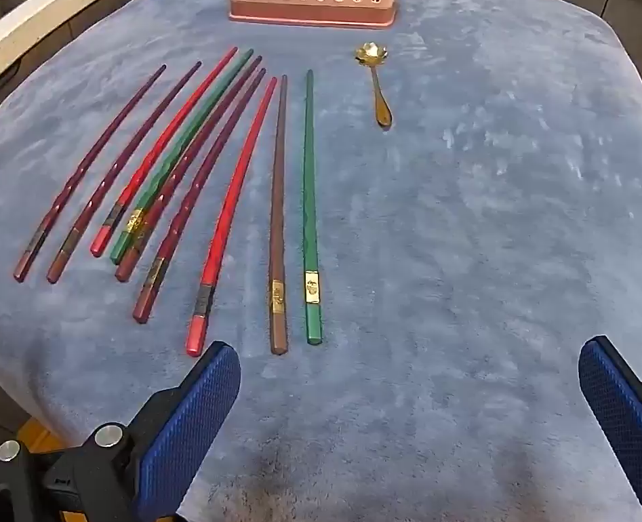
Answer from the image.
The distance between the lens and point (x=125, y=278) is 236 mm.
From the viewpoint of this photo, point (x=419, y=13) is 412 mm away.
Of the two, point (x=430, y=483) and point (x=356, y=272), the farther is point (x=356, y=272).
